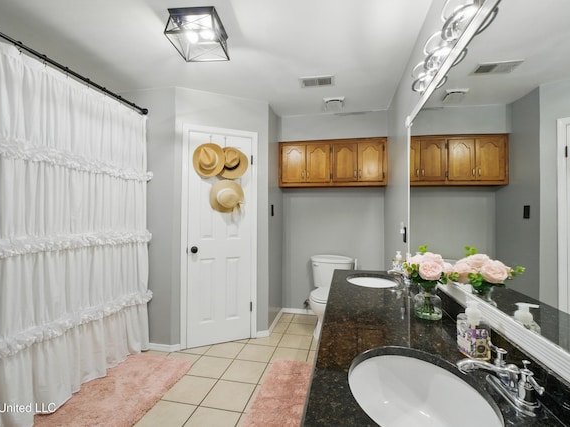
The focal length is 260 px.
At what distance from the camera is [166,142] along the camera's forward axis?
2.47 meters

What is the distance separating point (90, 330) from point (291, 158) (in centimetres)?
246

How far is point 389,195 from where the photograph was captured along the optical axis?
8.97 ft

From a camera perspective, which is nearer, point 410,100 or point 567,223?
point 567,223

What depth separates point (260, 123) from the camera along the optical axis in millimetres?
2734

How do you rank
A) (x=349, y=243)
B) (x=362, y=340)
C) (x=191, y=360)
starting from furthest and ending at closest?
1. (x=349, y=243)
2. (x=191, y=360)
3. (x=362, y=340)

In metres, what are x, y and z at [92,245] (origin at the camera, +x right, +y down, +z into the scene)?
(-1.44, 0.24, 1.97)

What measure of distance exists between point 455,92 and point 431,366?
1157 millimetres

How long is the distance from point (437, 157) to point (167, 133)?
7.40ft

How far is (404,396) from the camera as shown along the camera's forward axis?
0.82 metres

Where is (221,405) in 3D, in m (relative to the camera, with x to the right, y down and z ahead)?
(-0.42, 1.28, 1.74)

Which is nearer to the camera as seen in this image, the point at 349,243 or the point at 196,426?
the point at 196,426

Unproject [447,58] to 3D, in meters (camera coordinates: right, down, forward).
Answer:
(0.77, -0.74, 1.22)

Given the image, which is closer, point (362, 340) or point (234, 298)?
point (362, 340)

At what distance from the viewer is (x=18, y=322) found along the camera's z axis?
58.6 inches

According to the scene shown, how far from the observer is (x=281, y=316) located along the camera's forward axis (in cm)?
323

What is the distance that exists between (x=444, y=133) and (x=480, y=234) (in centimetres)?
58

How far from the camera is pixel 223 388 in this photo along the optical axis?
75.1 inches

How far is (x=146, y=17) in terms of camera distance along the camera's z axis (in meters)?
1.63

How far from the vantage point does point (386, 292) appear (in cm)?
157

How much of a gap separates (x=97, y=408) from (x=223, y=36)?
2511 mm

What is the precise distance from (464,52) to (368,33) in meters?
0.83

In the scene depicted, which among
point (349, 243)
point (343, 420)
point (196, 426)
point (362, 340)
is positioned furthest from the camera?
point (349, 243)
